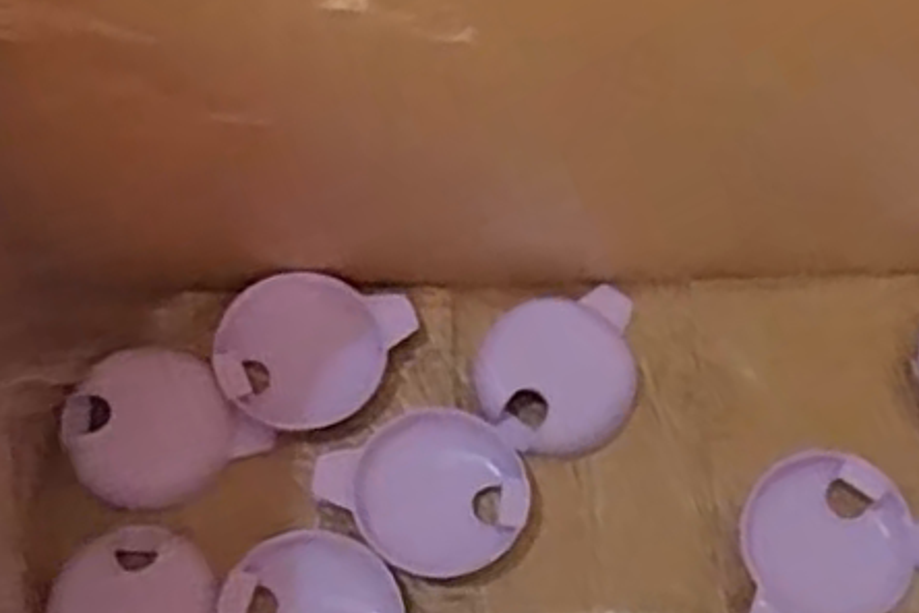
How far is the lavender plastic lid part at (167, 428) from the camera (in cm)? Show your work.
Endpoints: (74, 470), (218, 385)
Actual size: about 8.7 cm
Apparent size = sqrt((218 - 74)^2 + (470 - 385)^2) = 167 px
Focal length: about 1230 px
Distance from the camera = focal length * actual size / apparent size = 1230 * 8.7 / 167 = 64.1 cm
